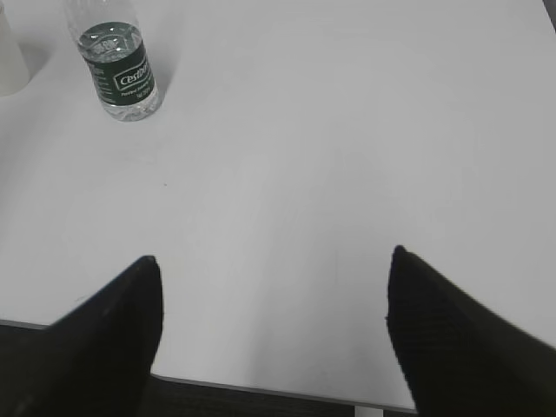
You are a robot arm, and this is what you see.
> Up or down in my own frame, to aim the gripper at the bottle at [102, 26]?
up
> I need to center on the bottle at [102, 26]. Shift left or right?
left
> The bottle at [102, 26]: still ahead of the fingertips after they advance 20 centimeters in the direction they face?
yes
